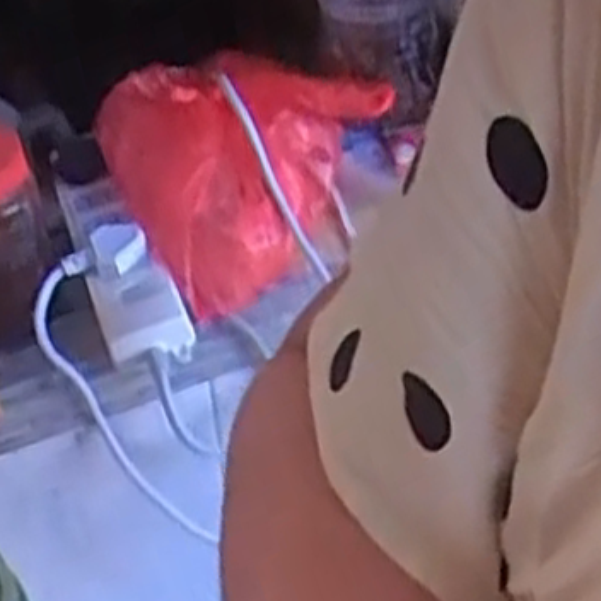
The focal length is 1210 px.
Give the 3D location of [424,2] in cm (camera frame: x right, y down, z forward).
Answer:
(8.2, -19.8, 81.5)

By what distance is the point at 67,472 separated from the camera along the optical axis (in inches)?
29.85

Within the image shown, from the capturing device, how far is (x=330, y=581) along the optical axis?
0.984 ft

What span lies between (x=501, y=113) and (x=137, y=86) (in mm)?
600

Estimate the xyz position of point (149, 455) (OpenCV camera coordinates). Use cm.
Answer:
(-9.6, 9.8, 75.8)

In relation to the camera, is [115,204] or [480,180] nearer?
[480,180]

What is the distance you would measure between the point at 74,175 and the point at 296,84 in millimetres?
166

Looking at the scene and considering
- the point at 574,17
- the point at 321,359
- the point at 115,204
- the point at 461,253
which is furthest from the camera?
the point at 115,204

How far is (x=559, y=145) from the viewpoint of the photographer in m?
0.238

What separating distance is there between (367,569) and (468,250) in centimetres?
9.0

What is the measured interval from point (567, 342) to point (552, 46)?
5.8cm

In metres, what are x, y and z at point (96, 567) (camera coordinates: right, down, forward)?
(-0.142, 0.185, 0.827)

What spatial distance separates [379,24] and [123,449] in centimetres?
32.9

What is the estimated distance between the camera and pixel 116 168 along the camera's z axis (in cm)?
80.7

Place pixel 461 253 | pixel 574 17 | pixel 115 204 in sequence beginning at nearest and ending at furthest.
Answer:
1. pixel 574 17
2. pixel 461 253
3. pixel 115 204

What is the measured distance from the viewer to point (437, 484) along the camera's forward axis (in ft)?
0.903

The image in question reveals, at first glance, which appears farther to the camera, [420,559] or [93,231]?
[93,231]

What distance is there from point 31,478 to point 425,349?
0.520m

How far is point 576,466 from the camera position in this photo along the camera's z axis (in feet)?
0.820

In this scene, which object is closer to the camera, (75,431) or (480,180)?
(480,180)

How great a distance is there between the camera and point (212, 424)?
0.767 meters

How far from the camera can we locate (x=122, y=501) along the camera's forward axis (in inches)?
31.55

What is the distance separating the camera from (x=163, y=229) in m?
0.817
